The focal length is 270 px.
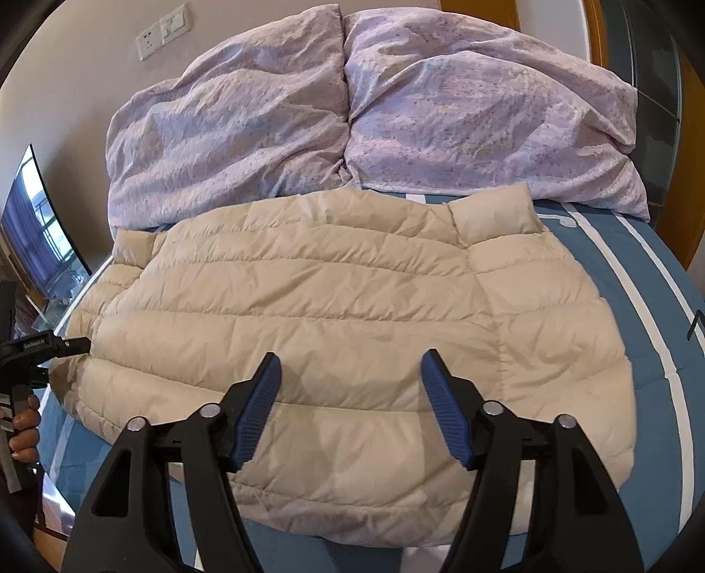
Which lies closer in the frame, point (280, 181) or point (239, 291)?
point (239, 291)

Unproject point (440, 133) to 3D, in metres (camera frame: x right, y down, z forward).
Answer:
(0.124, -0.213, 0.319)

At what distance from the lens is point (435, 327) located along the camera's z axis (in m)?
0.146

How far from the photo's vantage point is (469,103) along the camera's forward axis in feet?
0.917

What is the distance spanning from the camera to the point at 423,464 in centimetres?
9.8

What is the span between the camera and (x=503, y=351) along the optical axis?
0.433 ft

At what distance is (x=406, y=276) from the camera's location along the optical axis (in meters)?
0.174

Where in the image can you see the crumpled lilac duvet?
[375, 115]

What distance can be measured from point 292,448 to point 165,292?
0.149 metres

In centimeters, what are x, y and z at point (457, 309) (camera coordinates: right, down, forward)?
(6.4, 1.3, 15.4)

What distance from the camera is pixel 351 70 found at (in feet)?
1.075

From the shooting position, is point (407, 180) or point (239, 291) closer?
point (239, 291)

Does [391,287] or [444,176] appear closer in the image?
[391,287]

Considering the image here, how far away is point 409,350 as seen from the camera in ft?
0.443

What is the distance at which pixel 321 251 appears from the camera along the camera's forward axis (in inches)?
7.23

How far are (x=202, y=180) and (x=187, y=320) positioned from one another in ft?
1.258

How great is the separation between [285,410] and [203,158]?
0.458m

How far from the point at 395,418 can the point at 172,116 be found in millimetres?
576
